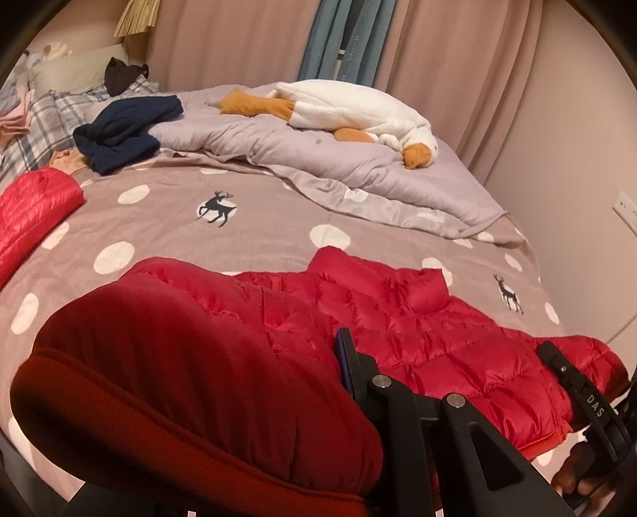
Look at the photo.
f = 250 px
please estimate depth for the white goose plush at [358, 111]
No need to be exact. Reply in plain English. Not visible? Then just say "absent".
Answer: It's about 61 centimetres away.
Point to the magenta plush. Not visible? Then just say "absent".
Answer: absent
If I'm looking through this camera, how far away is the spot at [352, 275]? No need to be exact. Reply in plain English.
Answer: Roughly 29 centimetres.
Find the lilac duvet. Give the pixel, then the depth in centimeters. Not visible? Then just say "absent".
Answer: [318, 155], 49 centimetres
